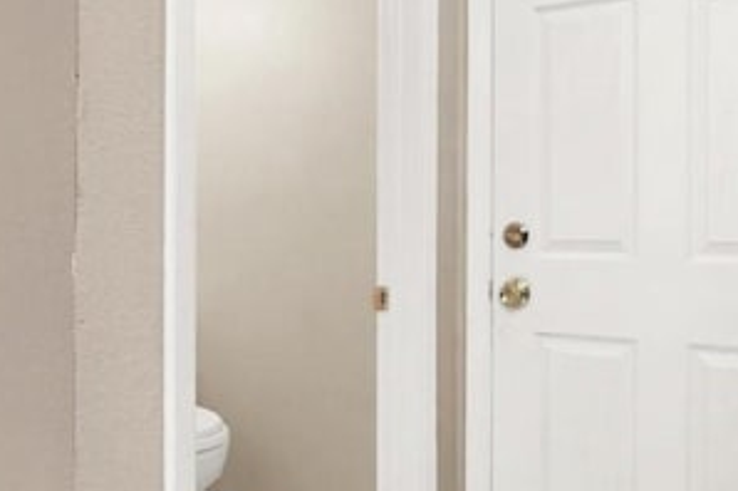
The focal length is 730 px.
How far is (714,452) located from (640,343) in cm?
27

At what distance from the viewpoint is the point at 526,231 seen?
1751mm

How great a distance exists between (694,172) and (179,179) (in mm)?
1088

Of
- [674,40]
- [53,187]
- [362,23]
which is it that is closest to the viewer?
[53,187]

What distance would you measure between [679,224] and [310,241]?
4.76 feet

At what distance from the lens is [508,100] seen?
1.77m

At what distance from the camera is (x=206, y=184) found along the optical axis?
2952mm

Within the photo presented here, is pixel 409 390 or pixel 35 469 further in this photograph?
pixel 409 390

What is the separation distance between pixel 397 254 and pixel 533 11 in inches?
26.2

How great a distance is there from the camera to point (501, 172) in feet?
5.87

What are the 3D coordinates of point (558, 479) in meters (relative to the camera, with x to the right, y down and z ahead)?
(0.45, 0.55, 1.72)

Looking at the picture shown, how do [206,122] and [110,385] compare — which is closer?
[110,385]

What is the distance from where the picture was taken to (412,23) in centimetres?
171

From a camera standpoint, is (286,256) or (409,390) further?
(286,256)

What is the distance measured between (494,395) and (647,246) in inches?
20.6

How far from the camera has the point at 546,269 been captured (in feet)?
5.67

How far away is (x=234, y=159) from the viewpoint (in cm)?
290

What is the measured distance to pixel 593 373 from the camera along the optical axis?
1673 mm

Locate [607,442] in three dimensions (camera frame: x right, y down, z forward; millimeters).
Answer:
(547, 449, 1655)

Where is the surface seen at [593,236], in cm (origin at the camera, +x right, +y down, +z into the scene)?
(52, -2, 166)

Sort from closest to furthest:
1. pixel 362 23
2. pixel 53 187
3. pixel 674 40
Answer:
pixel 53 187 < pixel 674 40 < pixel 362 23

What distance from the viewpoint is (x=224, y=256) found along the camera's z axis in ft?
9.60

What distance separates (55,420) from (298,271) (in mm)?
1823
